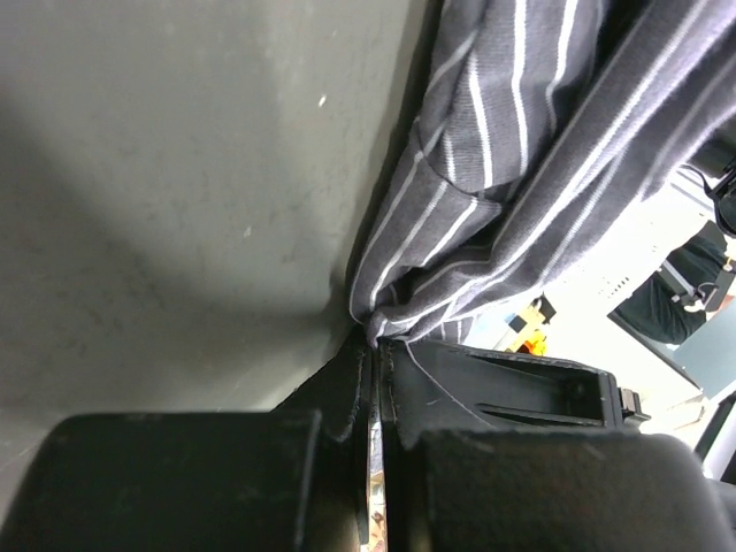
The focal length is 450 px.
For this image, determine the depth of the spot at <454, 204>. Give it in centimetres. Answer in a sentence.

I'd say 8.9 centimetres.

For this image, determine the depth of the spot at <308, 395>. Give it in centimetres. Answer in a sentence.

I'd say 8.8 centimetres.

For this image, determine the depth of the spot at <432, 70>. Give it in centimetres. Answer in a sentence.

I'd say 7.4 centimetres.

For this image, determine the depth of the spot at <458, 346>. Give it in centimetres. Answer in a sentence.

I'd say 17.7 centimetres.

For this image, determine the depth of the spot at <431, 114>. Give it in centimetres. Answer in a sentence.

I'd say 7.9 centimetres.

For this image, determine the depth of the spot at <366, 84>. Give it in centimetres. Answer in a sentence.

I'd say 6.8 centimetres.

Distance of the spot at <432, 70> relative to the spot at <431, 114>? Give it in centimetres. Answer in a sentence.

The distance is about 0.7 centimetres.

